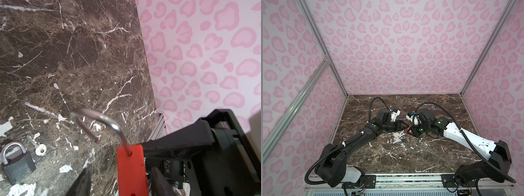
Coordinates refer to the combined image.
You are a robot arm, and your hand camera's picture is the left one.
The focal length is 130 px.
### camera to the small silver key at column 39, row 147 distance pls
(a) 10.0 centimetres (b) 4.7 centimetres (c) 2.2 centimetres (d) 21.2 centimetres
d

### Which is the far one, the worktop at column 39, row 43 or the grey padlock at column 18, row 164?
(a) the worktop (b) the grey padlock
a

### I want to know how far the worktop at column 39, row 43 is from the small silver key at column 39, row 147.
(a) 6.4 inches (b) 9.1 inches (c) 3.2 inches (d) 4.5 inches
a

